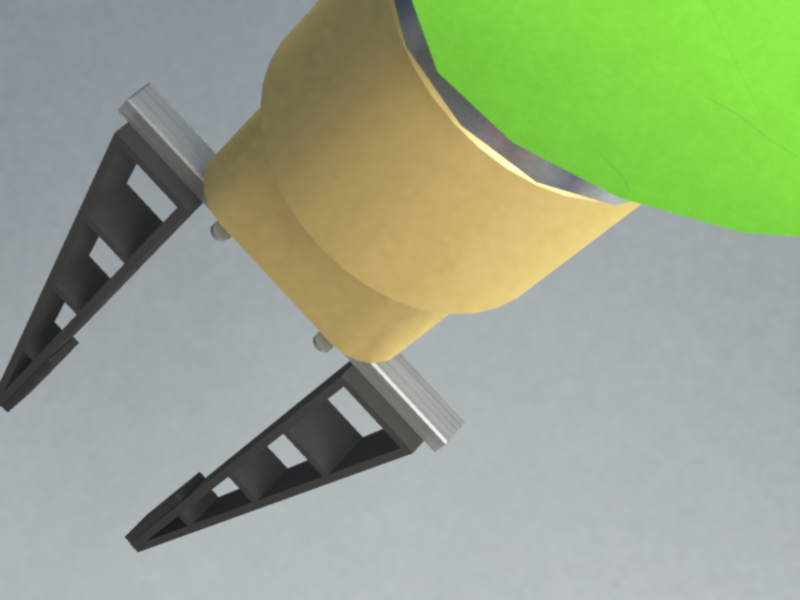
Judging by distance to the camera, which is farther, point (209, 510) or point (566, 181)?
point (209, 510)

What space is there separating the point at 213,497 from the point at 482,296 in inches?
6.36

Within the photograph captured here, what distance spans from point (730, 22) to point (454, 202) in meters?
0.09

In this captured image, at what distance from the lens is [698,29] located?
30.6 cm

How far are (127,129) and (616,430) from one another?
0.946ft

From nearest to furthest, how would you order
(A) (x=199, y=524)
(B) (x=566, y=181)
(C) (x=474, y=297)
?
(B) (x=566, y=181), (C) (x=474, y=297), (A) (x=199, y=524)

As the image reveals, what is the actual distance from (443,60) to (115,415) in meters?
0.39

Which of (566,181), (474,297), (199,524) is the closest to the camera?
(566,181)

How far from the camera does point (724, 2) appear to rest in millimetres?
297

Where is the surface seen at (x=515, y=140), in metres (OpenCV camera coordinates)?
(0.020, -0.028, 0.357)

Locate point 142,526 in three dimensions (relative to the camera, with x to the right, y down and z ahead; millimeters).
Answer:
(-70, 62, 557)

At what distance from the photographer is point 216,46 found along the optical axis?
0.77 meters

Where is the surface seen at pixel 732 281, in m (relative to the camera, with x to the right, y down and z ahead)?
(0.118, -0.007, 0.728)

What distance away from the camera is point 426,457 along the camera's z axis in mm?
704

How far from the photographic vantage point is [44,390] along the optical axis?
2.340 ft

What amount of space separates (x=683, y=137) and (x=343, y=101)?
0.250ft

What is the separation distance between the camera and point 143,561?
2.263 feet

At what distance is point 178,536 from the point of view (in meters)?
0.55

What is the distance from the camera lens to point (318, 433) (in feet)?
1.63

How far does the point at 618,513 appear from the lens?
0.70 meters

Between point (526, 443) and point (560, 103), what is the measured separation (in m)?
0.38

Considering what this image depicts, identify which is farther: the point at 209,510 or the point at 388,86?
the point at 209,510
